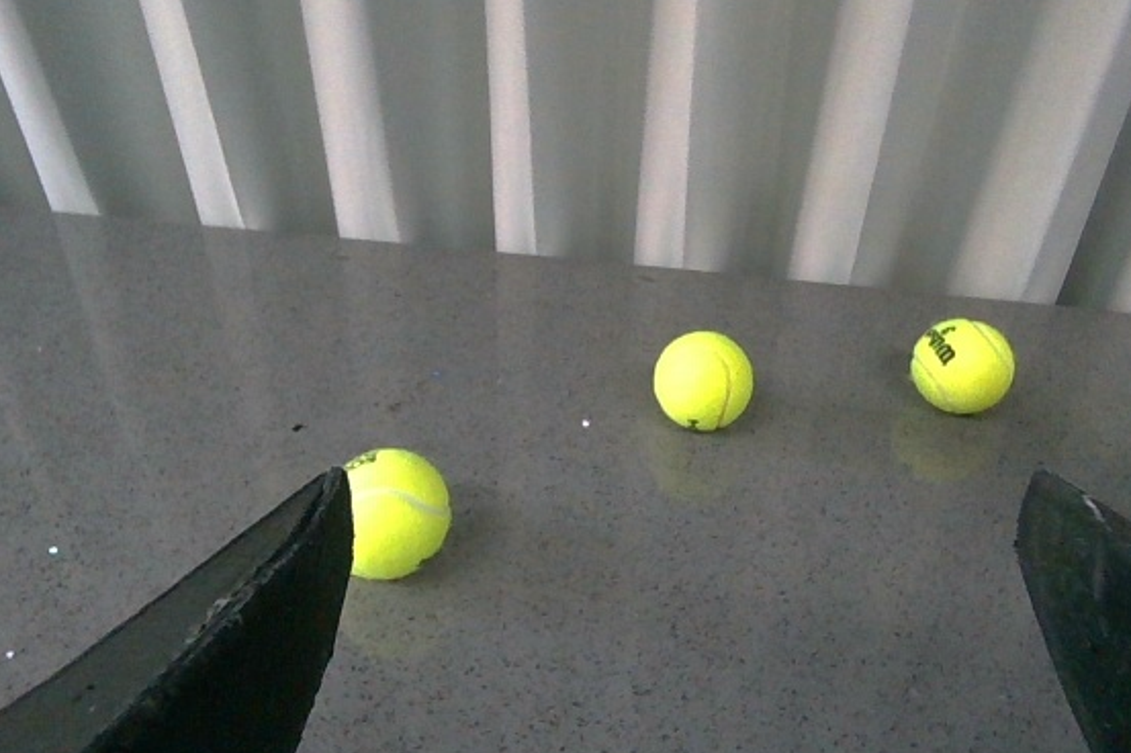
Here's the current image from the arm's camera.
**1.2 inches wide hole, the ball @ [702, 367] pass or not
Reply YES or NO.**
NO

